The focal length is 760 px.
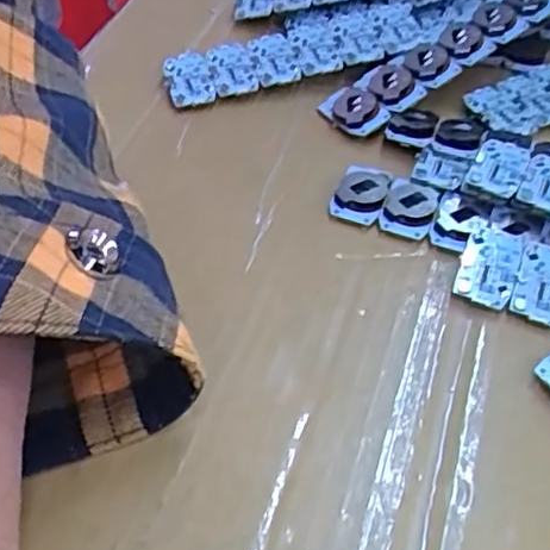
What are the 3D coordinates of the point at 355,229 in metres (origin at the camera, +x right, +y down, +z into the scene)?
(0.028, -0.016, 0.268)

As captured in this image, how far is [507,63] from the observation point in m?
0.330

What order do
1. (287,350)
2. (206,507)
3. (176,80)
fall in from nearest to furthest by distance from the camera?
(206,507)
(287,350)
(176,80)

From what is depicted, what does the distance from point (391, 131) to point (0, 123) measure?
151 mm

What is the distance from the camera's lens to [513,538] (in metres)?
0.194

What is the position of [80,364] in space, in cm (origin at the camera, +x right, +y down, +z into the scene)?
(-5.7, 2.6, 22.1)

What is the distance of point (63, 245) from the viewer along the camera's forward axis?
0.179 m

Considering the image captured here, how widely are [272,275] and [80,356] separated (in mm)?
65

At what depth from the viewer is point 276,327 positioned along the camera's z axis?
0.234 meters

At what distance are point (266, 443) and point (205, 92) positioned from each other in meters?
0.162

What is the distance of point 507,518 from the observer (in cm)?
19.8

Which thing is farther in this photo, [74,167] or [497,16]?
[497,16]

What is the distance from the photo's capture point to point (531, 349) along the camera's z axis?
233 millimetres

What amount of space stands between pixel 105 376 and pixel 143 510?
4.1 cm

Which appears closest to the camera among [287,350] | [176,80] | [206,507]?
[206,507]

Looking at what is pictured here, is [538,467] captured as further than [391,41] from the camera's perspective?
No

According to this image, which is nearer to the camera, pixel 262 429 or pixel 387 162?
pixel 262 429

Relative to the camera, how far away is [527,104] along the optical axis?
309 millimetres

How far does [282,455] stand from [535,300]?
97 mm

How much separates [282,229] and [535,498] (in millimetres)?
118

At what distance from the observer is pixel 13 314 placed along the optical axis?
15.6 cm

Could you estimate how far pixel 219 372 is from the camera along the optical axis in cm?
22.2

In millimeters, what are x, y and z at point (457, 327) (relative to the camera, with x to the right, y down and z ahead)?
(58, 17, 240)
